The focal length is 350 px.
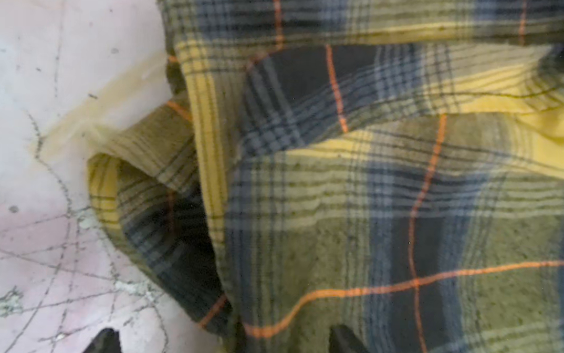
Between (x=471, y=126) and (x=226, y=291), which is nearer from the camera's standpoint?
(x=226, y=291)

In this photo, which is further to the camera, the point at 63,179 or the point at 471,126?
the point at 471,126

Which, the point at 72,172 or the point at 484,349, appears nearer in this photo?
the point at 72,172

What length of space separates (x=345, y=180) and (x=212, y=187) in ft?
0.148

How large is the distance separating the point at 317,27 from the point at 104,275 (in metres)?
0.102

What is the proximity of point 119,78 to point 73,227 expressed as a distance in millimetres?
47

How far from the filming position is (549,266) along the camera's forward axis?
0.176 meters

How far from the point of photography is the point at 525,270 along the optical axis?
17.0cm

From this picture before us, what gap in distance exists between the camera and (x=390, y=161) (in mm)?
126

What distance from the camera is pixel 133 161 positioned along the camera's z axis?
98 mm

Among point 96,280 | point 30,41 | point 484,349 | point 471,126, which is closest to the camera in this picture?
point 30,41

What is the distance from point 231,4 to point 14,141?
0.074m

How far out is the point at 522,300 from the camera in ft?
0.565

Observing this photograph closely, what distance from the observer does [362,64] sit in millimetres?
105

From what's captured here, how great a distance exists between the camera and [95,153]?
0.337 ft

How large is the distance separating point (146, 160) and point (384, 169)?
77 millimetres

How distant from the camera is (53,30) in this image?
0.304 feet

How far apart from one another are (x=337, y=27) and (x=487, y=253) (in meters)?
0.106

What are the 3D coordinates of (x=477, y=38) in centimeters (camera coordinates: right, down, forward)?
(6.7, -4.6, 13.5)

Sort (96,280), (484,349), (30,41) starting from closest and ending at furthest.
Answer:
(30,41)
(96,280)
(484,349)

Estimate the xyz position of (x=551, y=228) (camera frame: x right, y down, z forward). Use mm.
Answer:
(110, 19, 171)

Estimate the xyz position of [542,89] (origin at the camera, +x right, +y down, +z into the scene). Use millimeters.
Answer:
(92, -31, 143)

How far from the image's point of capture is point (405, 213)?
0.442ft
